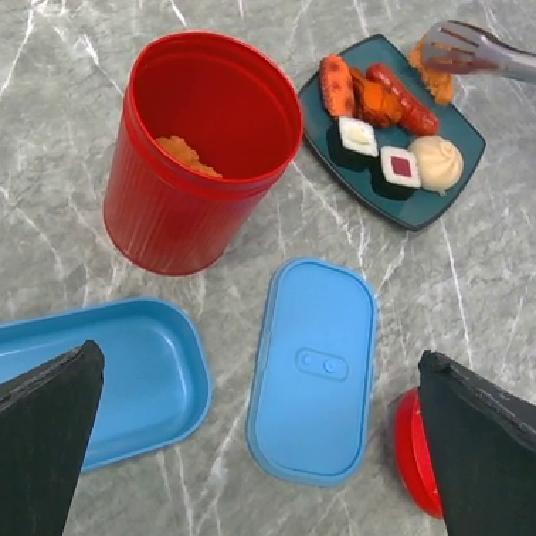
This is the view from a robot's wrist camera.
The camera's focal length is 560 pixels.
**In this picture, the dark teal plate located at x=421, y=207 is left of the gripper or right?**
right

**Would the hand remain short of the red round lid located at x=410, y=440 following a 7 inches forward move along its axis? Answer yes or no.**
no

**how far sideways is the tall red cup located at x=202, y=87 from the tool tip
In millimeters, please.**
left 52 millimeters

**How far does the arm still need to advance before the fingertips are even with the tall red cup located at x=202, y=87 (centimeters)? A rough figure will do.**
27 centimeters

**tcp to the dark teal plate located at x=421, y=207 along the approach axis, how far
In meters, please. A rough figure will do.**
0.33 meters

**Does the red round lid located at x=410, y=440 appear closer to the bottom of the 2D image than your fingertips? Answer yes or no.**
yes

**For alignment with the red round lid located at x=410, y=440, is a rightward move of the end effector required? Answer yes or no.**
yes

